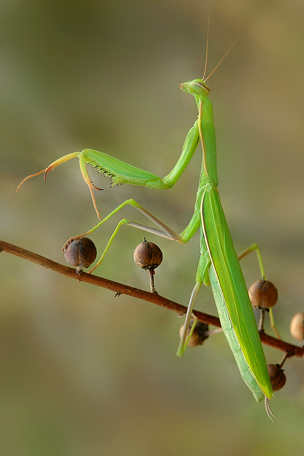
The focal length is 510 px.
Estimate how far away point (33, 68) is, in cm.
11.6
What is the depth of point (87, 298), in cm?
12.7
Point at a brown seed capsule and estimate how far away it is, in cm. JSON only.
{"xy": [80, 252], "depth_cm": 8.9}
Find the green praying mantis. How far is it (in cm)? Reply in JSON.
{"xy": [211, 237], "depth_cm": 10.2}
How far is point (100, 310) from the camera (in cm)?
12.8
